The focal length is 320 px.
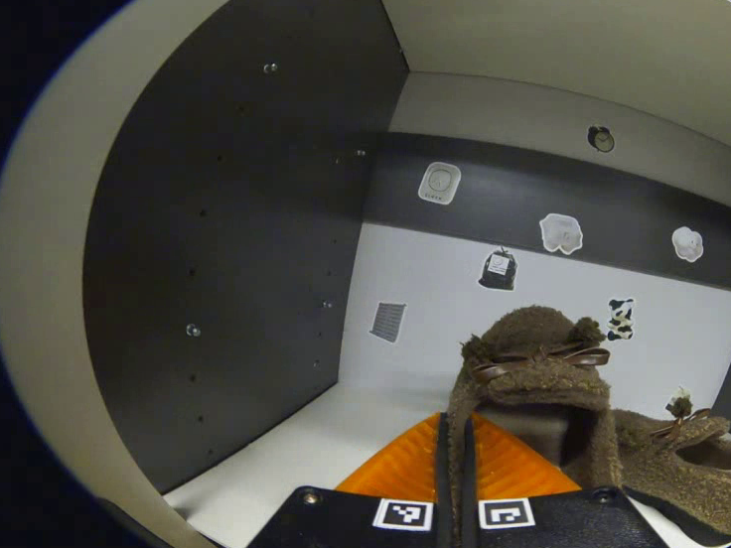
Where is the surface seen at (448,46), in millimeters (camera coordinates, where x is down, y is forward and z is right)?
(-267, 240, 63)

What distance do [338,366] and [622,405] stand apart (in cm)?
31.7

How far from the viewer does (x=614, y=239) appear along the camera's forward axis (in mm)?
226

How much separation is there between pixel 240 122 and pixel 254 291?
10.7 cm

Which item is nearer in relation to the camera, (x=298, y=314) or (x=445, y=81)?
(x=298, y=314)

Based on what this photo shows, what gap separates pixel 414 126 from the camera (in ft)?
0.946

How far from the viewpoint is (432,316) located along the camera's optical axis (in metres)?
0.295

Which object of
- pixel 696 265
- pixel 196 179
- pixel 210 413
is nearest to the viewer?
pixel 196 179

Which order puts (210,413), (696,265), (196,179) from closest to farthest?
(196,179) → (210,413) → (696,265)

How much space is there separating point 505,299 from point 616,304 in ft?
0.372

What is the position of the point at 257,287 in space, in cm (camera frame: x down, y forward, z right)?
(0.9, 18.8, -6.7)

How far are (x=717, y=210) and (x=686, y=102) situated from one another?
0.146 metres

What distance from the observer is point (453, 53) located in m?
0.249

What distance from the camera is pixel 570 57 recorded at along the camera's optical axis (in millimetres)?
190

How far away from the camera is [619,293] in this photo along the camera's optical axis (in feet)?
0.747

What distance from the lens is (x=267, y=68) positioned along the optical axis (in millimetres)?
129

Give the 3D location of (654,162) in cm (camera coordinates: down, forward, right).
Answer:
(-13.6, 20.2, 28.1)

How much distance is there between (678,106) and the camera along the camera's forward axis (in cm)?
16.4

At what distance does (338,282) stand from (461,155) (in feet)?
0.585

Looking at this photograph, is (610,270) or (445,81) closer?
(610,270)

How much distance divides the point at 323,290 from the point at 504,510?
234 millimetres

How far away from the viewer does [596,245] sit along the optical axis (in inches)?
9.19
